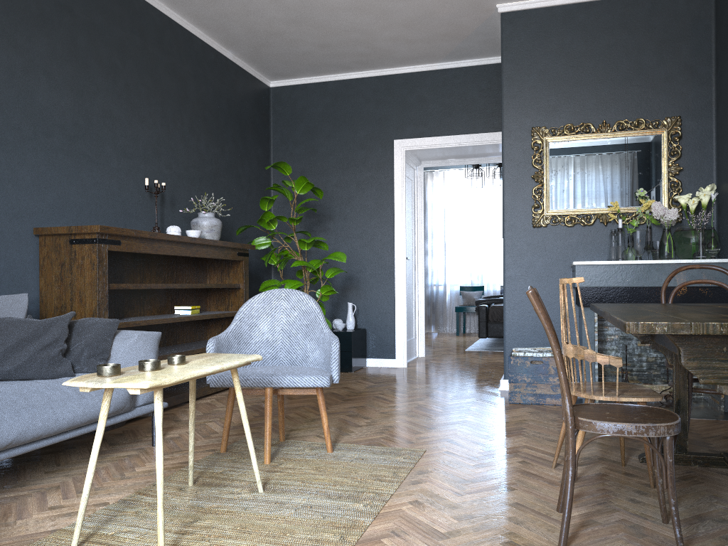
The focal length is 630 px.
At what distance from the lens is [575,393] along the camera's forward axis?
2620 millimetres

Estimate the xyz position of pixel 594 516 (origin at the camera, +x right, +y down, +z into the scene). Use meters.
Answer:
(0.82, 0.83, 2.23)

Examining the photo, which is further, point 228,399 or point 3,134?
point 3,134

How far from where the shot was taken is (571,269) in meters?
4.78

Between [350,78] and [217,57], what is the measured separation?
1.42 meters

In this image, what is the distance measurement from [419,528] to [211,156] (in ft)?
13.9

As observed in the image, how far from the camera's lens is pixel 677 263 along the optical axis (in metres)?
4.02

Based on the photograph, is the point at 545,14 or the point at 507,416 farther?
the point at 545,14

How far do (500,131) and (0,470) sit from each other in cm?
492

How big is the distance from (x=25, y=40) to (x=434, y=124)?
3.72m

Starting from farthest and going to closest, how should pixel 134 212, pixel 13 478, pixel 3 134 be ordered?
pixel 134 212
pixel 3 134
pixel 13 478

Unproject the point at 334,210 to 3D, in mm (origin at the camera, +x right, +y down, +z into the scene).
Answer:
(-306, -749, 6528)

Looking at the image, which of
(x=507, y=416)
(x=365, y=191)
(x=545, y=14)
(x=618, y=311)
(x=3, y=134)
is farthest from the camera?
(x=365, y=191)

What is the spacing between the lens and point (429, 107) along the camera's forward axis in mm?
6247

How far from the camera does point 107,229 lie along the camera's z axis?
355cm

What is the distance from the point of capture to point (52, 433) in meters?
2.51

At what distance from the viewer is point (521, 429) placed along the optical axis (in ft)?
11.7

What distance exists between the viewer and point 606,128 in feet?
15.4

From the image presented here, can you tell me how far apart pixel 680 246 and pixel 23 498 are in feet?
13.5

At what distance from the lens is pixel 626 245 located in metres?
4.67

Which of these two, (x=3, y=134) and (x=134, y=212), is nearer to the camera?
(x=3, y=134)

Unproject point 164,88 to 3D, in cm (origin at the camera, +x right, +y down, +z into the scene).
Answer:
(-155, -151, 489)

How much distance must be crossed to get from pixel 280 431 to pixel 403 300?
3.15 metres
